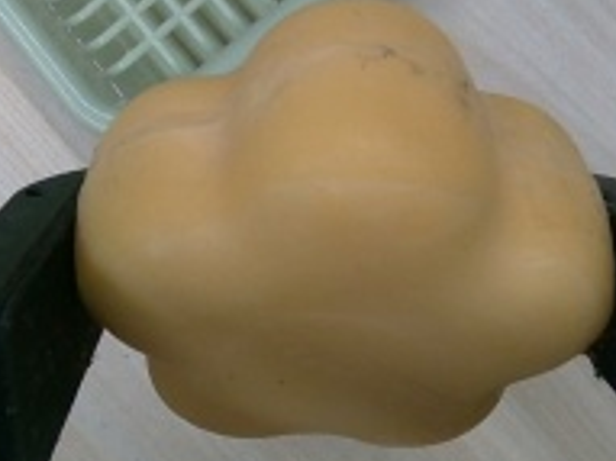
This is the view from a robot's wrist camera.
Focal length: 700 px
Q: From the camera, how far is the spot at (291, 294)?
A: 2.8 in
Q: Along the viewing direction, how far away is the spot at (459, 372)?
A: 3.0 in
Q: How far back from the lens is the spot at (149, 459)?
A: 8.0 in
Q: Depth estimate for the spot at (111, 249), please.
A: 2.9 in
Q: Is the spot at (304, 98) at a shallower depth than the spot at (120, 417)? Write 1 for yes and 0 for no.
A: 1
